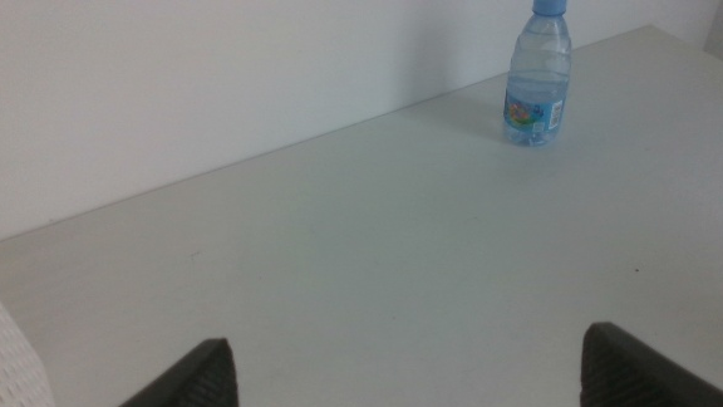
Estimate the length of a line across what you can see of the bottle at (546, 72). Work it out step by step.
Physical span ≈ 5.9 cm
Edge pixels: (510, 67), (567, 76)
Span in pixels = √((567 − 510)² + (76 − 67)²) = 58 px
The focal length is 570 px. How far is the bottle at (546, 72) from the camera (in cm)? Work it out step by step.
Distance = focal length × physical span ÷ span in pixels = 570 × 5.9 ÷ 58 = 58.0 cm
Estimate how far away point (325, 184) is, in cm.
62.1
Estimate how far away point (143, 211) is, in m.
0.602
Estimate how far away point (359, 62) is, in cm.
63.5
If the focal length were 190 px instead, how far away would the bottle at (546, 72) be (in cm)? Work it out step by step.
Distance = focal length × physical span ÷ span in pixels = 190 × 5.9 ÷ 58 = 19.3 cm
